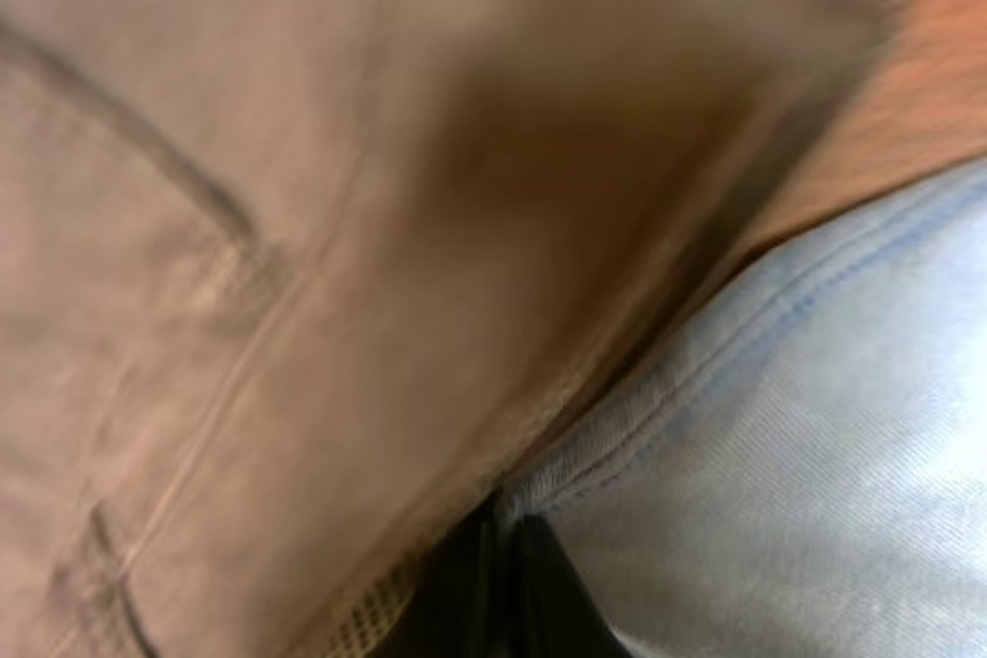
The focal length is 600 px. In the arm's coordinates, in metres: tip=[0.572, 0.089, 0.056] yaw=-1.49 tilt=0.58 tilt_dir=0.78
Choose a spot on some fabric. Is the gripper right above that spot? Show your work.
Fabric: pixel (816, 499)
Going straight down, the gripper lands at: (570, 479)
Error right in the picture ≈ 0.049 m
Error up in the picture ≈ -0.001 m
Picture right, in the arm's axes = (cos(yaw), sin(yaw)) = (cos(-1.49), sin(-1.49)) = (0.081, -0.997)
Picture up, in the arm's axes = (-sin(yaw), cos(yaw)) = (0.997, 0.081)
Move = error right × picture right + error up × picture up = 0.049 × (0.081, -0.997) + (-0.001) × (0.997, 0.081) = (0.003, -0.049) m
Target = tip + move = (0.572, 0.089) + (0.003, -0.049) = (0.575, 0.040) m
Distance to move = √(0.003² + (-0.049)²) = 0.049 m
Lined up (within 0.02 m)? 0.049 ≥ 0.02, so no
